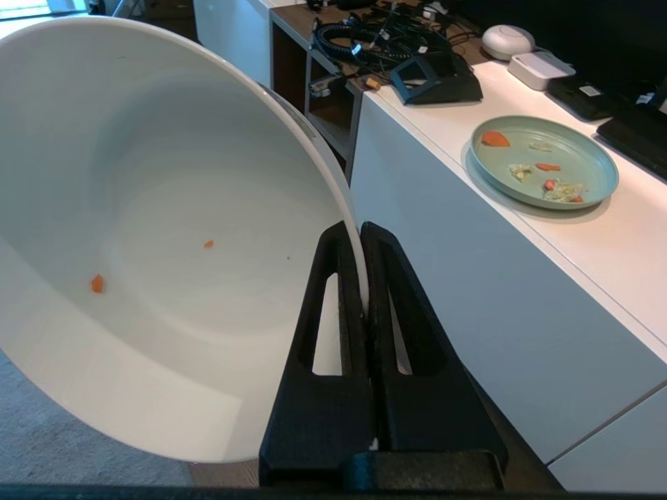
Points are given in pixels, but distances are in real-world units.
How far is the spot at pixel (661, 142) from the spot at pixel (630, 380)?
around 394 mm
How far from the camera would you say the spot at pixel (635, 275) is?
around 531 mm
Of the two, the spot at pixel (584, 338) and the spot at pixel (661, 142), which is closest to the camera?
the spot at pixel (584, 338)
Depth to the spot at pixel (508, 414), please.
around 707 mm
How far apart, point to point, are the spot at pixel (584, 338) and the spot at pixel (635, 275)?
around 94 mm
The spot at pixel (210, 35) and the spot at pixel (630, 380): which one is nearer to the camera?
the spot at pixel (630, 380)
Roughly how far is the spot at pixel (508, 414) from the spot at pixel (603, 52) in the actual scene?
around 657 mm
